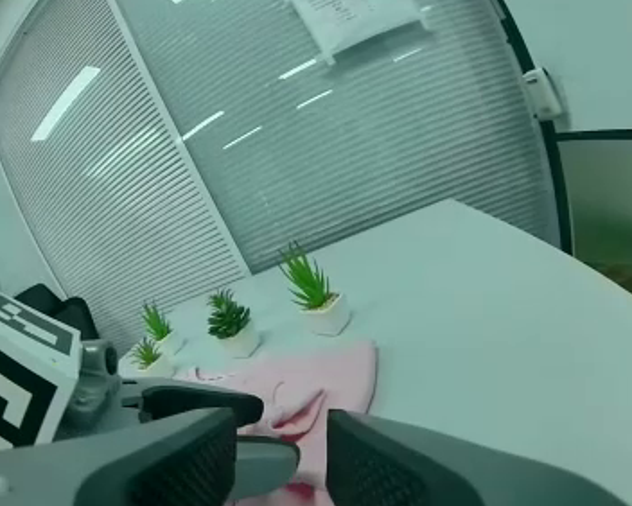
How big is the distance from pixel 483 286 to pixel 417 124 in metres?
0.62

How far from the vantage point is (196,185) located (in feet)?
2.87

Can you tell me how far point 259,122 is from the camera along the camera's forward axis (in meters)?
0.80

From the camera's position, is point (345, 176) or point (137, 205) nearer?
point (345, 176)

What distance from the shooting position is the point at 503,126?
0.73 m

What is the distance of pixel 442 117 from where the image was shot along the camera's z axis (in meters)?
0.75

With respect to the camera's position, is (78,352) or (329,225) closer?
(78,352)

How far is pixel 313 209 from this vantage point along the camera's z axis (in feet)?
2.85

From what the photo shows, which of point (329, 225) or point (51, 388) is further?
point (329, 225)

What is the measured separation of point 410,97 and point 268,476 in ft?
2.95

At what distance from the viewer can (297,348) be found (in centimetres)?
36.2

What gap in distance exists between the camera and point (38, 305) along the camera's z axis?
0.85 m

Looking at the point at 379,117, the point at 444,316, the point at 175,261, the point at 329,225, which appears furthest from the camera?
the point at 175,261

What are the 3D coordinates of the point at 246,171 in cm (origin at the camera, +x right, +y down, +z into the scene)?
(-21.9, -26.8, 85.1)

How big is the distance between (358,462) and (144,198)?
109.4cm

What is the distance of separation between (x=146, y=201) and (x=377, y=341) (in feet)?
3.22

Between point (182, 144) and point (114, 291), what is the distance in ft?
2.58

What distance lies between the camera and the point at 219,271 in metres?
0.97

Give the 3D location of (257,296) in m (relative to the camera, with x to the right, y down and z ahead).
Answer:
(-0.145, 0.109, 0.660)

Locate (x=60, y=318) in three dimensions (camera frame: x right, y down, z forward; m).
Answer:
(-1.188, 0.284, 0.921)

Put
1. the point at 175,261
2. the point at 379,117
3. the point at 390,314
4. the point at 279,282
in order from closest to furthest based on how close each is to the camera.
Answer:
1. the point at 390,314
2. the point at 279,282
3. the point at 379,117
4. the point at 175,261

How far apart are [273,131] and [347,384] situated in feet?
2.53

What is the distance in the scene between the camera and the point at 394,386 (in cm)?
23.4
